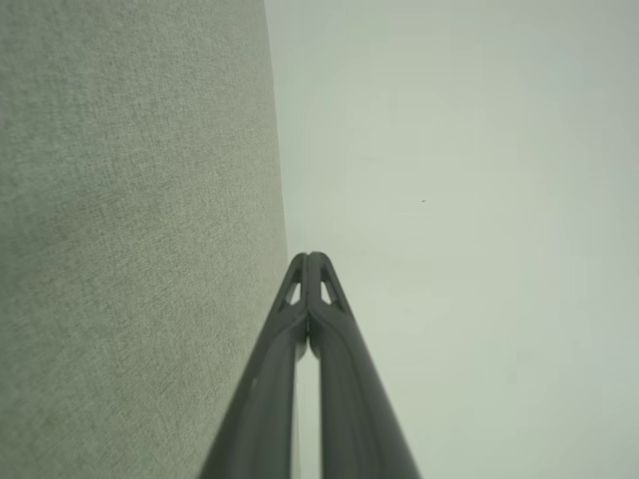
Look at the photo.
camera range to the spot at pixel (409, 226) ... 63cm
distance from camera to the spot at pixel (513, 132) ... 55cm
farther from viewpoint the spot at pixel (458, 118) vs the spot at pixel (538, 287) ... the spot at pixel (538, 287)
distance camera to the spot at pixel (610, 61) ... 49cm
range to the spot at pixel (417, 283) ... 67cm
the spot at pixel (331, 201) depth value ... 62cm
